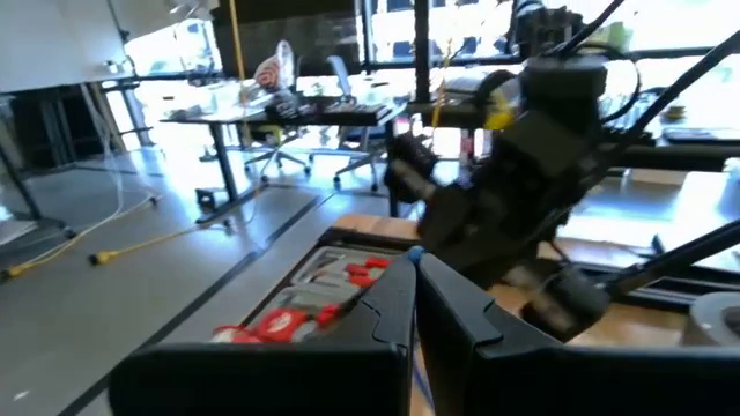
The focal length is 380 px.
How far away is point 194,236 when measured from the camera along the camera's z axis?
274.0 cm

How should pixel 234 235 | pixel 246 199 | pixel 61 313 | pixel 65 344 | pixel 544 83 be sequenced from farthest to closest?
pixel 246 199, pixel 234 235, pixel 61 313, pixel 65 344, pixel 544 83

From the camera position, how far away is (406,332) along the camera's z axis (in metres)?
0.063

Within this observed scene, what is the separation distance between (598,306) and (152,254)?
283.5cm

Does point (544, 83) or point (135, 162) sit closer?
point (544, 83)

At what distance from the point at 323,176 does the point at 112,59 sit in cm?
269.4

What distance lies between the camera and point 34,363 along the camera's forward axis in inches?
66.59

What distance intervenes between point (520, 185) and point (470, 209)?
0.038m

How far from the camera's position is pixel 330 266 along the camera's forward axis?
699 millimetres

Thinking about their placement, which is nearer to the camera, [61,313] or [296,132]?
[61,313]

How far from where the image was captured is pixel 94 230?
2.939 metres

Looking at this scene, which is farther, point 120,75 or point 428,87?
point 120,75

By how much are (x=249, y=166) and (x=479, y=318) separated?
3947mm

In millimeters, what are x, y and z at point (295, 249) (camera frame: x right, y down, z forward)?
(-518, 249, 2491)

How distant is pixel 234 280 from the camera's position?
2.191 metres

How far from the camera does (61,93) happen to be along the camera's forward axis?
3895mm

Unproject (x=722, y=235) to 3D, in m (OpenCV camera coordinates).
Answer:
(0.469, 0.032, 0.497)

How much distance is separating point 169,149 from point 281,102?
3.102 m

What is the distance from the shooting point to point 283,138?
373.0 cm

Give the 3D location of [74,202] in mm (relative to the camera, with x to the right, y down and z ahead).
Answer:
(-2782, -82, 3444)

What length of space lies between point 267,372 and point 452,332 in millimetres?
42

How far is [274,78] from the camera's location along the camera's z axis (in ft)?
11.115

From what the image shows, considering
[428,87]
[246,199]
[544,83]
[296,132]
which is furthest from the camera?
[296,132]
